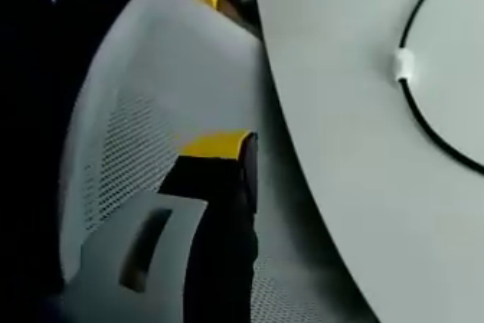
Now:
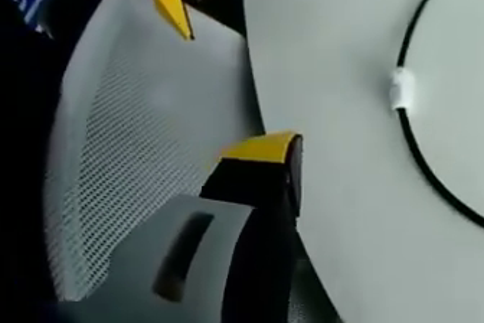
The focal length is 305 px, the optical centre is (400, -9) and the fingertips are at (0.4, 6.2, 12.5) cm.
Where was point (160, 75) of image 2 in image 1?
[183, 72]
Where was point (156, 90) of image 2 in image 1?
[178, 86]
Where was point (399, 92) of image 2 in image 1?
[400, 67]
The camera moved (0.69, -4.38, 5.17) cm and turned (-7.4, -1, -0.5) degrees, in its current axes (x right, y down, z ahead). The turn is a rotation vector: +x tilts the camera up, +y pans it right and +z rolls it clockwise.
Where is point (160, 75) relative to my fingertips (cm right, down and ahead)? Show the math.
In image 1: (183, 72)
Lens distortion: too large to triangulate
Depth ≈ 21.3 cm
Right of the camera ≈ -22.5 cm
Down from the camera ≈ 8.0 cm
From the fingertips = (right, down, depth) - fingertips = (-22.5, 8.0, 21.3) - (0.4, 6.2, 12.5) = (-22.9, 1.8, 8.8) cm
Between the fingers? no
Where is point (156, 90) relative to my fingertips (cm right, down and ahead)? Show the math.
In image 1: (178, 86)
Lens distortion: too large to triangulate
Depth ≈ 19.9 cm
Right of the camera ≈ -22.0 cm
Down from the camera ≈ 8.9 cm
From the fingertips = (right, down, depth) - fingertips = (-22.0, 8.9, 19.9) - (0.4, 6.2, 12.5) = (-22.4, 2.7, 7.4) cm
Between the fingers? no
